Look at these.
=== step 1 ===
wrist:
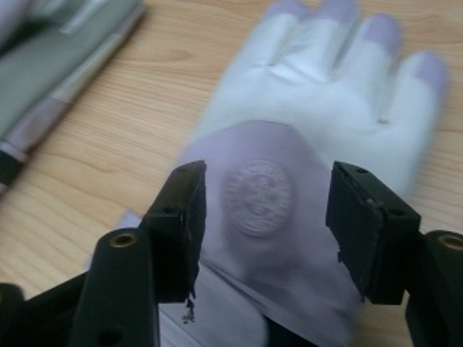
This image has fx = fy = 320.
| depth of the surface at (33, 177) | 191 mm. |
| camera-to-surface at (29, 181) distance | 190 mm. |
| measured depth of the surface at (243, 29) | 219 mm. |
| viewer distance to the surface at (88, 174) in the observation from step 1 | 186 mm. |
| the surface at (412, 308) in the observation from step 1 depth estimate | 65 mm. |
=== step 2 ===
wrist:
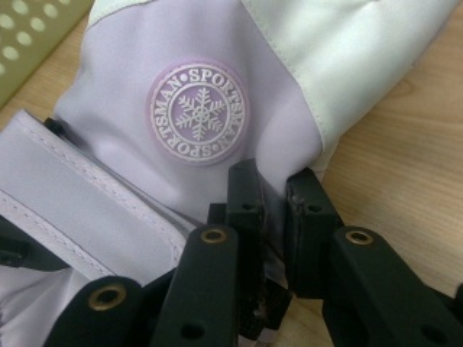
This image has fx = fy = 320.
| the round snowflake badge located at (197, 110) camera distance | 82 mm. |
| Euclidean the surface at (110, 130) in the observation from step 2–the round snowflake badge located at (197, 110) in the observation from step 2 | 25 mm. |
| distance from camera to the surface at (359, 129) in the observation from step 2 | 156 mm. |
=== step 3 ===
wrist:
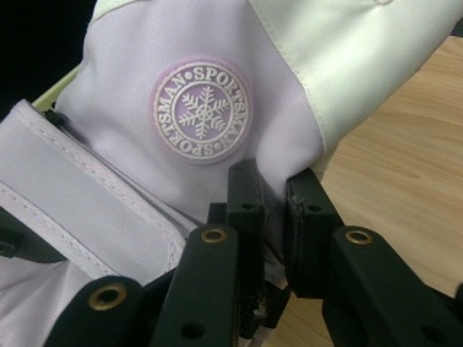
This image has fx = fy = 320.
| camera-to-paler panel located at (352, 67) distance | 81 mm. |
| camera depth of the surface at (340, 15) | 80 mm. |
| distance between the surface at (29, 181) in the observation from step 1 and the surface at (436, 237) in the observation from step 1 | 206 mm. |
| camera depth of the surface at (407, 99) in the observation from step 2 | 155 mm. |
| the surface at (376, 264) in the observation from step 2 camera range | 61 mm. |
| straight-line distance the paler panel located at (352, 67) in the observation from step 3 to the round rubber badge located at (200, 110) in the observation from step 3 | 41 mm. |
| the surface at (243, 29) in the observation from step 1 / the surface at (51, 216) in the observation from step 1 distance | 171 mm. |
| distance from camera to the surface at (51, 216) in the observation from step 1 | 177 mm. |
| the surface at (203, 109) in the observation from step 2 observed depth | 82 mm. |
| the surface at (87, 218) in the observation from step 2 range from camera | 80 mm. |
